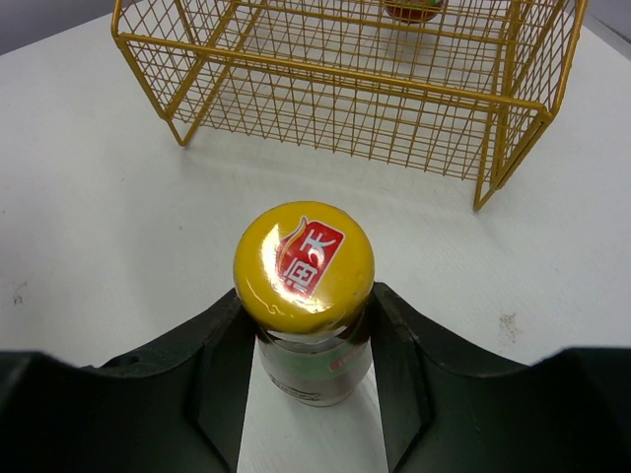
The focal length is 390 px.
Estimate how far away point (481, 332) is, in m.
0.260
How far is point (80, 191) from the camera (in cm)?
32.6
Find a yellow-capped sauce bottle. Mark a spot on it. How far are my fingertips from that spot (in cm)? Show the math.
Where the fingertips would meet: at (312, 289), depth ≈ 14.9 cm
Yellow-capped sauce bottle: at (303, 256), depth ≈ 10.0 cm
Ahead = object depth - fingertip depth = 10.0 - 14.9 = -4.9 cm
Right of the fingertips ≈ -0.2 cm
Down from the fingertips ≈ -1.5 cm
Distance = √(ahead² + right² + down²) = √((-4.9)² + (-0.2)² + (-1.5)²) = 5.1 cm
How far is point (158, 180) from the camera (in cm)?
32.6
